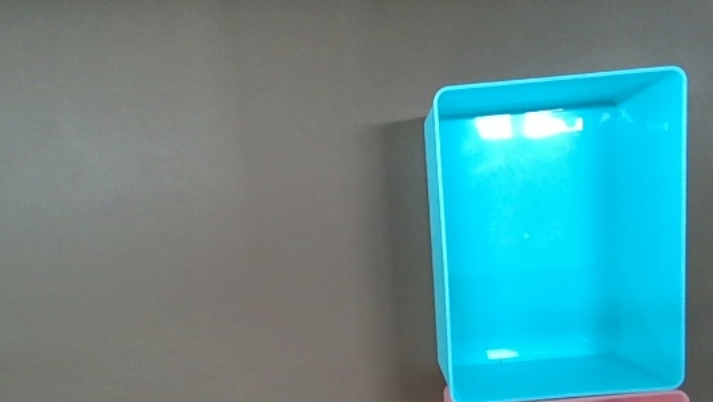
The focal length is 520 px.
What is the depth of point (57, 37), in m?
0.586
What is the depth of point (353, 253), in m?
0.608
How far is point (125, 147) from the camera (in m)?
0.599
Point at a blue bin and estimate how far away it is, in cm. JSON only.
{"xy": [556, 173], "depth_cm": 59.4}
